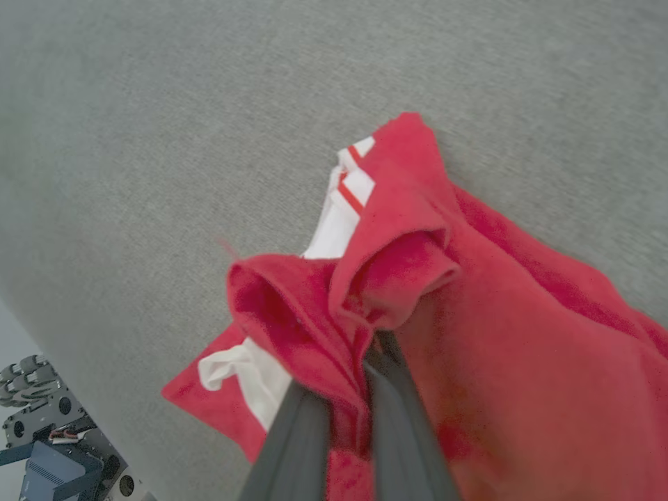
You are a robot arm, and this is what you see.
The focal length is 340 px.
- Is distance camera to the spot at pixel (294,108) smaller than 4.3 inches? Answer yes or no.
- No
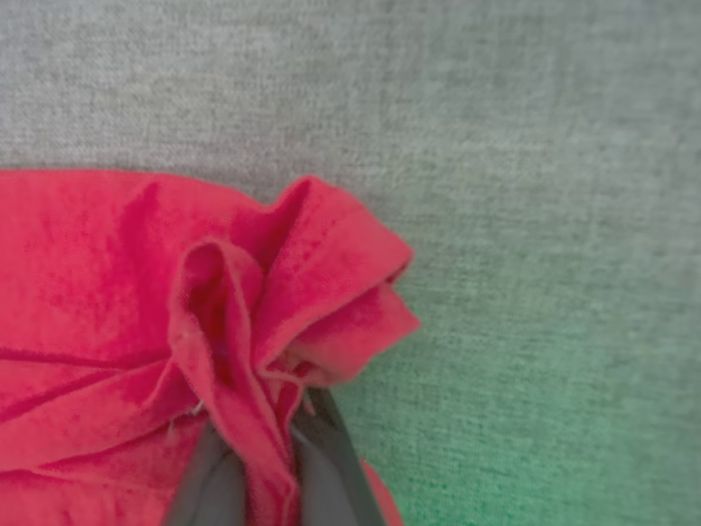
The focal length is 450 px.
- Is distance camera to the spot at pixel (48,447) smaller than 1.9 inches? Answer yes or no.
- No
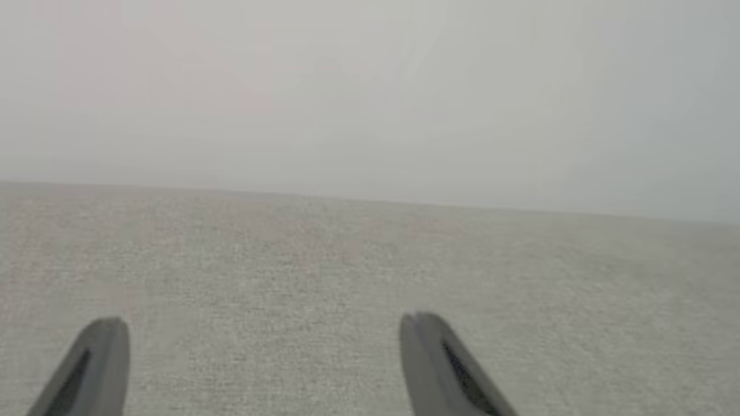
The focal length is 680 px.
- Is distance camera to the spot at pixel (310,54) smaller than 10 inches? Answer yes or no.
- No
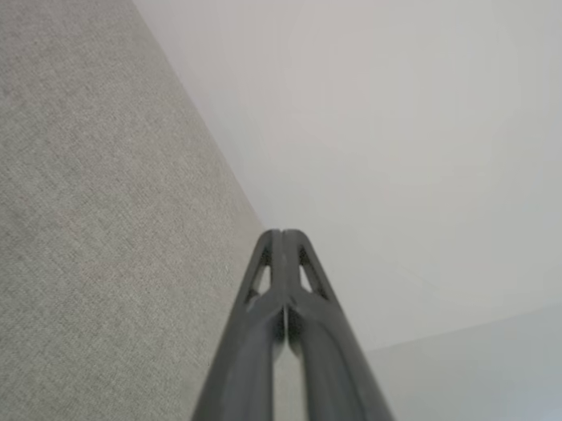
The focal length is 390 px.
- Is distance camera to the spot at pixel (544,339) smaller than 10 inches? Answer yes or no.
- No
